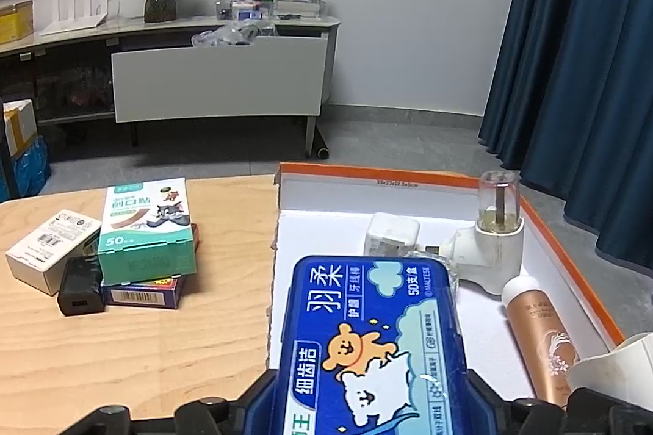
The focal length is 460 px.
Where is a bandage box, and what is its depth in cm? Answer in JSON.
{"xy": [146, 232], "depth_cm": 29.1}
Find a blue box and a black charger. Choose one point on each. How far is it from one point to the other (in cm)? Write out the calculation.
Blue box: pixel (370, 424), depth ≈ 12.2 cm
Black charger: pixel (79, 295), depth ≈ 27.7 cm
Gap in the image plane ≈ 21.0 cm
Depth gap = 27.7 - 12.2 = 15.5 cm
Total distance = √(gap in the image plane² + depth gap²) = √(21.0² + 15.5²) = 26.1 cm
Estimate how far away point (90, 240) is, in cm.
32.3
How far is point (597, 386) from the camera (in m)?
0.175
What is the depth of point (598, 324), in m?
0.300
